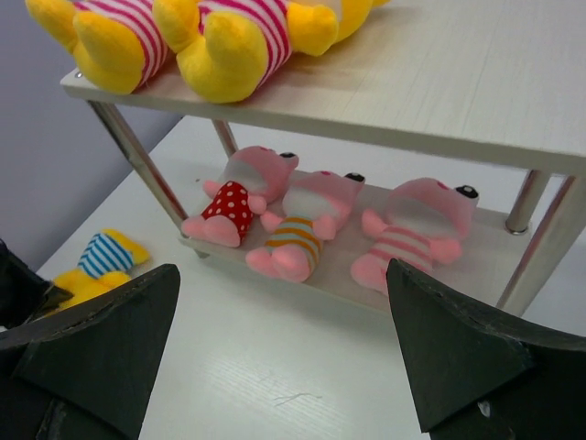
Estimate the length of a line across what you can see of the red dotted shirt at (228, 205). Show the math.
Physical size ≈ 6.4 cm
Opposite edges: (215, 197), (251, 219)
Size in pixels = sqrt((251 - 215)^2 + (219 - 197)^2) = 42 px
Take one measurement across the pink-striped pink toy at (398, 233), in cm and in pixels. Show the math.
Physical size ≈ 12.1 cm
Opposite edges: (363, 225), (460, 247)
Size in pixels = sqrt((460 - 363)^2 + (247 - 225)^2) = 99 px
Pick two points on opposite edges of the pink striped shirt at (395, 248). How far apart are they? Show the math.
Physical size ≈ 6.7 cm
Opposite edges: (371, 248), (429, 249)
Size in pixels = sqrt((429 - 371)^2 + (249 - 248)^2) = 58 px
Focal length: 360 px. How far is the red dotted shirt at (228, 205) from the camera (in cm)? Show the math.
Distance = focal length * physical size / size in pixels = 360 * 6.4 / 42 = 54.9 cm
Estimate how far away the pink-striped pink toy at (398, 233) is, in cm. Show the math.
Distance = focal length * physical size / size in pixels = 360 * 12.1 / 99 = 44.0 cm
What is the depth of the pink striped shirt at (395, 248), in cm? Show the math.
Distance = focal length * physical size / size in pixels = 360 * 6.7 / 58 = 41.6 cm
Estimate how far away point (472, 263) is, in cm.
46.3
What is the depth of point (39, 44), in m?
0.65
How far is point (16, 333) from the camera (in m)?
0.08
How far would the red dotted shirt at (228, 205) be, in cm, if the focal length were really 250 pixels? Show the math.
Distance = focal length * physical size / size in pixels = 250 * 6.4 / 42 = 38.1 cm
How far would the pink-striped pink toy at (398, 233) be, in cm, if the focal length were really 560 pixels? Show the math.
Distance = focal length * physical size / size in pixels = 560 * 12.1 / 99 = 68.4 cm
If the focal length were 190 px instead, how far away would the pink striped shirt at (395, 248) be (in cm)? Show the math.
Distance = focal length * physical size / size in pixels = 190 * 6.7 / 58 = 21.9 cm
